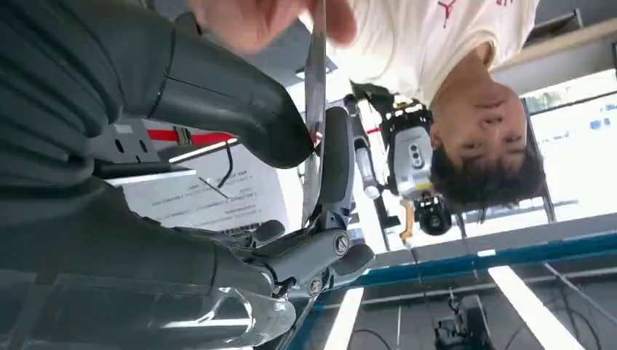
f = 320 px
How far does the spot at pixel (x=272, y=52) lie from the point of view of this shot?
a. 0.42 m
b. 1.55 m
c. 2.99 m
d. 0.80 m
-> c. 2.99 m
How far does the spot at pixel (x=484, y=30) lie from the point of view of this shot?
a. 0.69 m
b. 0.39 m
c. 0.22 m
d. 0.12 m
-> a. 0.69 m
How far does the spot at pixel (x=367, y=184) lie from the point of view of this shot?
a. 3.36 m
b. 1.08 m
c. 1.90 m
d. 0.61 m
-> c. 1.90 m
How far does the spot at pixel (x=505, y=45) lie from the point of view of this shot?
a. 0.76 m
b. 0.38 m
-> a. 0.76 m
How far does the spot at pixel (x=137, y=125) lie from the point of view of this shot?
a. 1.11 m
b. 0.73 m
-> a. 1.11 m
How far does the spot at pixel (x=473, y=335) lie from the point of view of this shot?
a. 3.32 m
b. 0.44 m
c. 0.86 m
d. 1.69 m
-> d. 1.69 m
